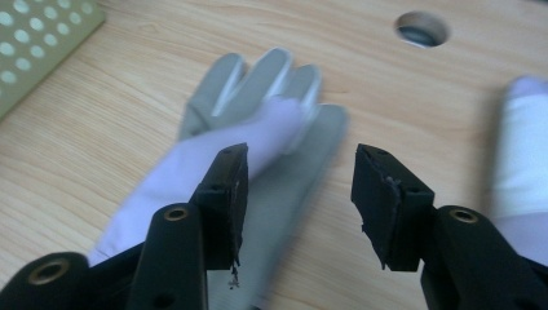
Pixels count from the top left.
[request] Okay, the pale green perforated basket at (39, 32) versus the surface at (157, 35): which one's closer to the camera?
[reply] Looks like the pale green perforated basket at (39, 32).
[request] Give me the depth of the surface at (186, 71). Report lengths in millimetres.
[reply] Estimated at 248 millimetres.
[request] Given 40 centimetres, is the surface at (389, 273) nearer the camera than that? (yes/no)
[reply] Yes.
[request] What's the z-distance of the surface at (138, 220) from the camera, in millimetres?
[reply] Approximately 156 millimetres.
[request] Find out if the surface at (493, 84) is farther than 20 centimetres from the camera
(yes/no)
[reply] Yes.
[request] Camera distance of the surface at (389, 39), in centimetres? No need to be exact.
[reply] The camera is 26 centimetres from the surface at (389, 39).
